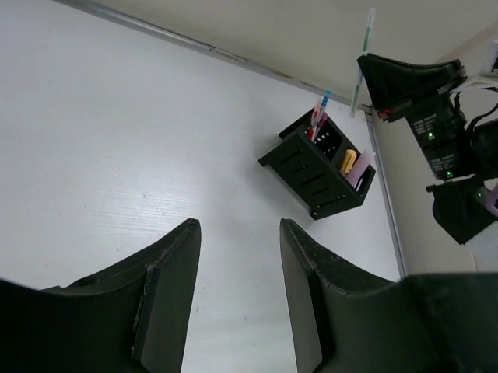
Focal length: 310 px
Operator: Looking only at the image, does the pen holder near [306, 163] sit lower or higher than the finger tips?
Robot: The pen holder near [306, 163] is higher in the image.
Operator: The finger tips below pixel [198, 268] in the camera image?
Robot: No.
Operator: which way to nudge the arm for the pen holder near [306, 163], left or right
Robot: To line up with the pen holder near [306, 163], the gripper must shift right.
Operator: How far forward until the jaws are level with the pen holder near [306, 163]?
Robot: Counting only the direction the gripper points, the pen holder near [306, 163] is ahead of the jaw tips by 31.7cm.
